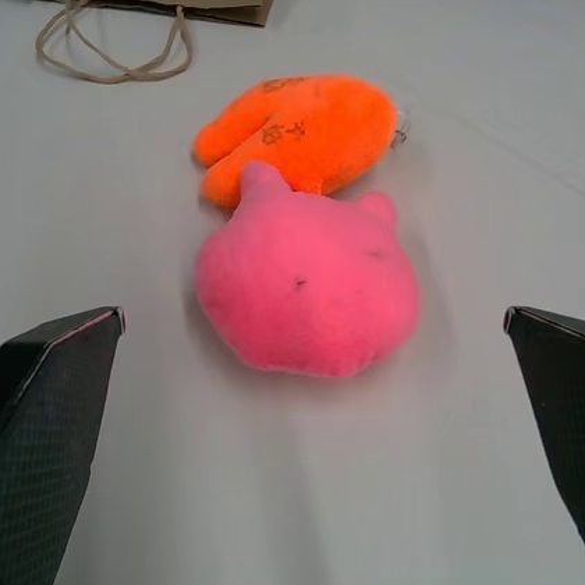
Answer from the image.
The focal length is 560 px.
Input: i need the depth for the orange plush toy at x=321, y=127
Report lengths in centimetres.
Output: 25.4 cm
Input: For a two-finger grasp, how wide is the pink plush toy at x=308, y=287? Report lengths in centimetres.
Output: 8.4 cm
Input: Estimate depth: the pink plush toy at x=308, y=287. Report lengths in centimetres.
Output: 19.0 cm
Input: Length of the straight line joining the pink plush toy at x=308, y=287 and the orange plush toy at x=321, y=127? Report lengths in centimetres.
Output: 9.6 cm
